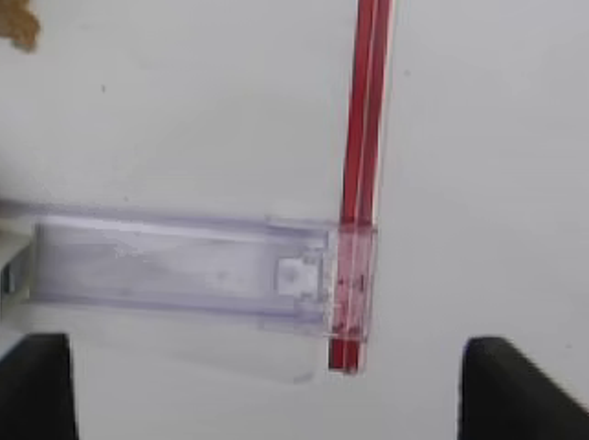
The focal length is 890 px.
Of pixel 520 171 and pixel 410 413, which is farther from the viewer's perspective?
pixel 410 413

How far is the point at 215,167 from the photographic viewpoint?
290 millimetres

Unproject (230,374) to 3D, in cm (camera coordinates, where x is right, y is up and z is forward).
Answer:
(-2.2, -5.3, 30.9)

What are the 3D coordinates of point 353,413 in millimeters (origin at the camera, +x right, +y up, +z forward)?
(20, -66, 312)

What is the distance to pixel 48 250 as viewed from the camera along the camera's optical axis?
298mm

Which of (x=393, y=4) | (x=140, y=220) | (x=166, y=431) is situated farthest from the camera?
(x=166, y=431)

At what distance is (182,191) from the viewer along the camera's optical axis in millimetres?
292

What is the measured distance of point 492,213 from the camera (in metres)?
0.292

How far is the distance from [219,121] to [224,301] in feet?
0.200

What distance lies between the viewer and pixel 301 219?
0.963ft

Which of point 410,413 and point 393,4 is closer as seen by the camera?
point 393,4

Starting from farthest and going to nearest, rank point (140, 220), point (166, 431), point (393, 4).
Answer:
point (166, 431) > point (140, 220) > point (393, 4)

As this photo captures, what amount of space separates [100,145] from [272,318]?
8.1 centimetres

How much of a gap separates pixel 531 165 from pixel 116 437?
6.62 inches

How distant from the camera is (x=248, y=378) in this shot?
1.015ft

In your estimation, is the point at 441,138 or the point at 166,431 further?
the point at 166,431

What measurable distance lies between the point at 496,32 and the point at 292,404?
0.141 m

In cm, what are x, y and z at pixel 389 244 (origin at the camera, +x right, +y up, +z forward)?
(3.1, -0.8, 29.5)

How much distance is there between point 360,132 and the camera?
0.286 meters

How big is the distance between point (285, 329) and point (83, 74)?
107 millimetres

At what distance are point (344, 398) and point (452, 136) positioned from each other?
0.317 ft

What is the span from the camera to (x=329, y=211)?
11.53 inches

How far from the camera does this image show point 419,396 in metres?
0.309
